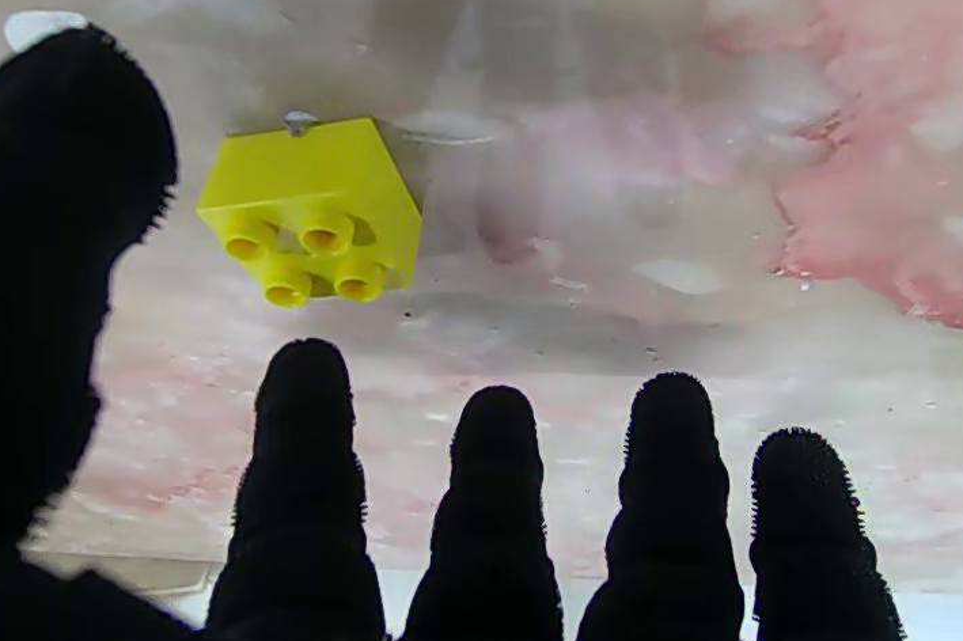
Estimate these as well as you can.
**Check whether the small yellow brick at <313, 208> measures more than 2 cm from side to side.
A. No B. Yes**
B.

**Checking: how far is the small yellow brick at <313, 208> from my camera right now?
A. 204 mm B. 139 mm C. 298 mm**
B.

